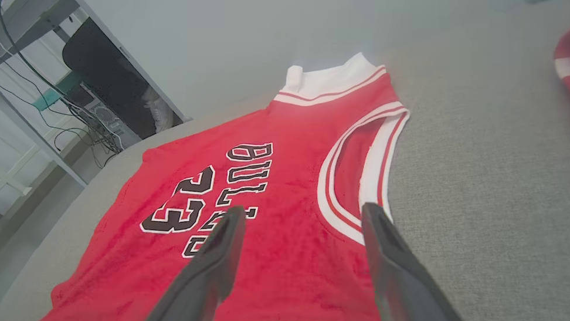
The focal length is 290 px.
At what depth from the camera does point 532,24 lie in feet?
0.933

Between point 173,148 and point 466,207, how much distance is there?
42.2cm

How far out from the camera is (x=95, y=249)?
15.10 inches

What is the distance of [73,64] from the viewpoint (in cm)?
110.8

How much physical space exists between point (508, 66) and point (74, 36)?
1.310 metres

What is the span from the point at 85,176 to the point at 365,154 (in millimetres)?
1688

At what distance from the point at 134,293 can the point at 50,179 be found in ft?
6.016

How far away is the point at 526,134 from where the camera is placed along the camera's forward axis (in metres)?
0.198

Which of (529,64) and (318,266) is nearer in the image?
(318,266)

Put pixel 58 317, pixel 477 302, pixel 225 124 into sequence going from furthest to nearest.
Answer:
pixel 225 124 → pixel 58 317 → pixel 477 302

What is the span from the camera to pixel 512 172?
0.603 feet

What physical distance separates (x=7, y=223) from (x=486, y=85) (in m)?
2.148

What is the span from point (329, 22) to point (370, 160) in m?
0.521

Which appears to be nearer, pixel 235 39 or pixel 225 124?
pixel 225 124

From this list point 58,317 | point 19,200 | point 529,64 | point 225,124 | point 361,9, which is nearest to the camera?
point 529,64

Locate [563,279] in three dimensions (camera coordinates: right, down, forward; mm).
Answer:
(143, 61, 138)

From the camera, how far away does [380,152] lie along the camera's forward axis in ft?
0.820

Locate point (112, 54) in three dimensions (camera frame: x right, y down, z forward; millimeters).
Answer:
(-695, -428, 1200)

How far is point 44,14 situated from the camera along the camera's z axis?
85.2 centimetres

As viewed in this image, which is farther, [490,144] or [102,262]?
[102,262]

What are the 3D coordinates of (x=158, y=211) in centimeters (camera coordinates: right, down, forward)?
(-14.2, 5.8, 33.4)

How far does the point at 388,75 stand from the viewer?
0.314 m

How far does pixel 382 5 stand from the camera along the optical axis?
2.011 ft
